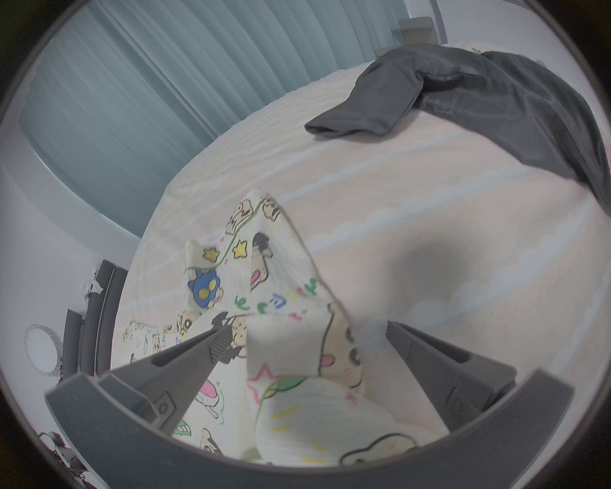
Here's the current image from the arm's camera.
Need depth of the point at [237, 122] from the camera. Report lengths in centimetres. about 94.7cm
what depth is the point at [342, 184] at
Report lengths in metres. about 0.160m
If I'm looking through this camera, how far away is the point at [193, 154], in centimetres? about 106.0cm
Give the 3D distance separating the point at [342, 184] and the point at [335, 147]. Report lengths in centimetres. about 8.2cm
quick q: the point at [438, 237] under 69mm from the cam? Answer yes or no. no
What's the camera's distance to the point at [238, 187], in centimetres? about 26.3cm
